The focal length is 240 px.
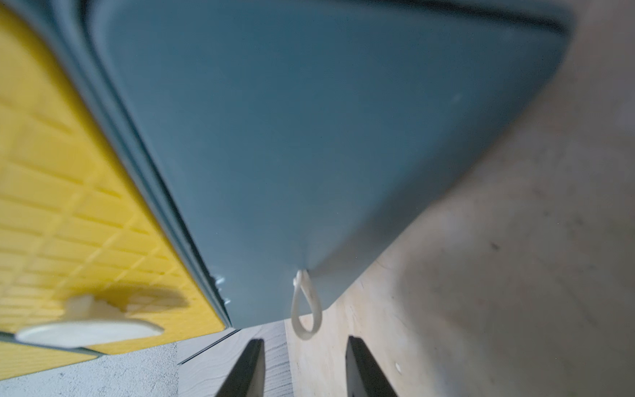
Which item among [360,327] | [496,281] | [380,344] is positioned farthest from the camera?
[360,327]

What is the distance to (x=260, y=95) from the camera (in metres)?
0.037

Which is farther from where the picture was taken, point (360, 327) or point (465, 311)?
point (360, 327)

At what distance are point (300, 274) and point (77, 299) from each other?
71 millimetres

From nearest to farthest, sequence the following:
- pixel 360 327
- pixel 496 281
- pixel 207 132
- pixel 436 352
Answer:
pixel 207 132 < pixel 496 281 < pixel 436 352 < pixel 360 327

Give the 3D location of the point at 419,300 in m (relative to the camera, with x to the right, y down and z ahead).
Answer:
(0.037, 0.035, 0.090)

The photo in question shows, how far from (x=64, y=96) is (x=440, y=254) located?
0.302 feet

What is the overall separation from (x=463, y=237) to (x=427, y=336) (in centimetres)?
4.0

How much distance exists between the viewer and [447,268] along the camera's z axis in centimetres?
7.7

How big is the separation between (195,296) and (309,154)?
0.270ft

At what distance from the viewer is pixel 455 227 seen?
0.072 metres

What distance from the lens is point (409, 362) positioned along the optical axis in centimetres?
10.0

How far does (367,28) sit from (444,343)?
0.287 ft

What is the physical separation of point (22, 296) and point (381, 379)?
0.105 meters

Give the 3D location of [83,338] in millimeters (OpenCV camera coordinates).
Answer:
(-80, 45, 79)

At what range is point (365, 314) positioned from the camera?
0.135m

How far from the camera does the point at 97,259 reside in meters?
0.058

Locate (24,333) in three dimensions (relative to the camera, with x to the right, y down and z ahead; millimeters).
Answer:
(-86, 37, 66)

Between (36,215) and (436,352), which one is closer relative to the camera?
(36,215)

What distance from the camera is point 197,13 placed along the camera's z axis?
1.18 inches

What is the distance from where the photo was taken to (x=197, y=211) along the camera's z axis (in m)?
0.053

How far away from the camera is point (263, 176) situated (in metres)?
0.049

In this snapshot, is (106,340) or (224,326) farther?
(224,326)
